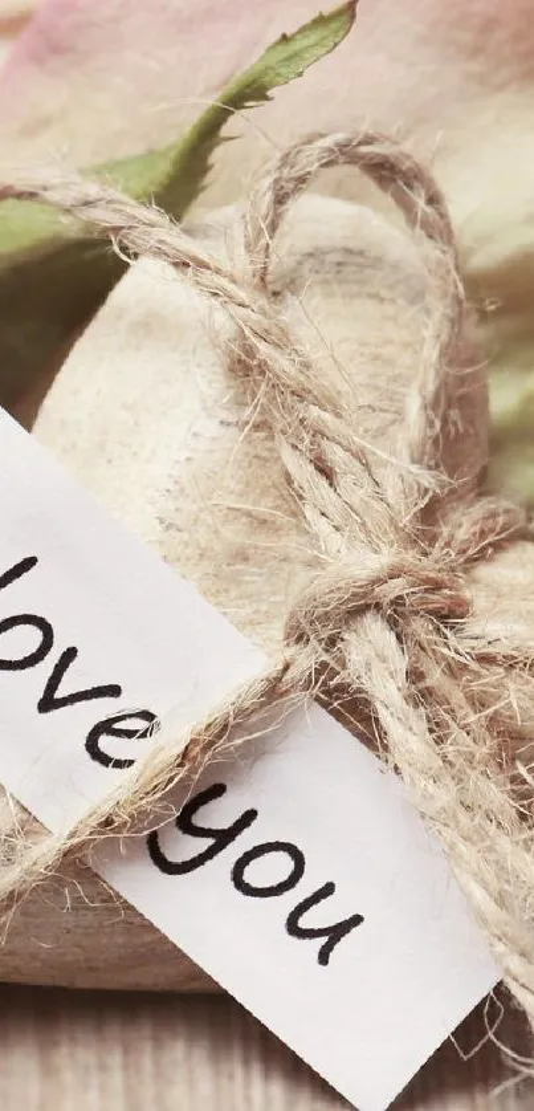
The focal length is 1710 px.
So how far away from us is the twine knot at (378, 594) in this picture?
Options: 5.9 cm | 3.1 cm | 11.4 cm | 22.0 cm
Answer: 11.4 cm
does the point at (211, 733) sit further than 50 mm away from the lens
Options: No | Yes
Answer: Yes
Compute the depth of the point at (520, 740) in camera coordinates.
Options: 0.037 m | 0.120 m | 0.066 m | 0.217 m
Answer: 0.120 m
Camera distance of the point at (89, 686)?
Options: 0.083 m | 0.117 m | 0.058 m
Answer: 0.117 m
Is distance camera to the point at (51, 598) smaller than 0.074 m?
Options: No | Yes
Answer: No
